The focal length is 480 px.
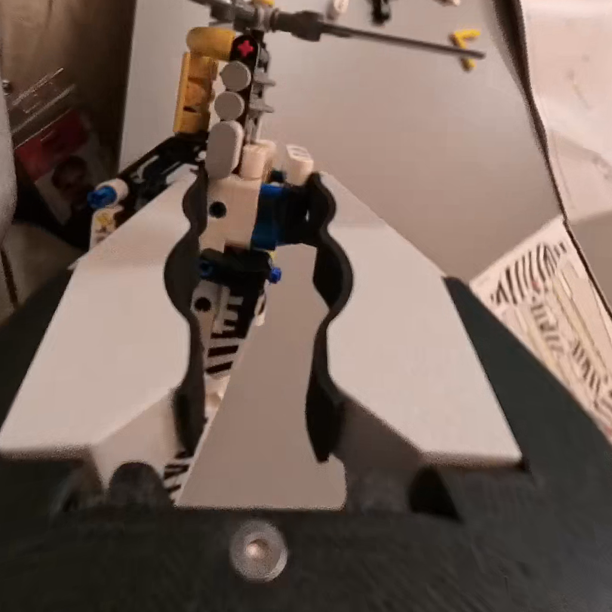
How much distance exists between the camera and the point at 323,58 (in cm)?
27.4

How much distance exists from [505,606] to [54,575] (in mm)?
44

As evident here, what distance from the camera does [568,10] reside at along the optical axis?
13.72 inches

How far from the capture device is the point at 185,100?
0.14 metres

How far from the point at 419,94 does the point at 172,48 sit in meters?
0.16

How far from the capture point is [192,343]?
79mm

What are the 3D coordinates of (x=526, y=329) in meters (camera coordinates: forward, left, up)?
(0.335, -0.139, -0.010)

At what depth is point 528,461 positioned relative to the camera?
0.230 ft

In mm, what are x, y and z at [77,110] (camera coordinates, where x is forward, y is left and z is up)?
(316, 169, 144)

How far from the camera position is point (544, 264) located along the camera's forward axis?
34.5 centimetres

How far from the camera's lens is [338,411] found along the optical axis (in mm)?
76

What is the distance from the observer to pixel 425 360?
0.08 m

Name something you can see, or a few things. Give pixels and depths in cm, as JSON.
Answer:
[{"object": "sticker sheet", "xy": [556, 326], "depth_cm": 34.7}, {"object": "lego helicopter", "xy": [233, 115], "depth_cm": 12.9}, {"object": "grey table", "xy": [339, 140], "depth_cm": 27.8}]
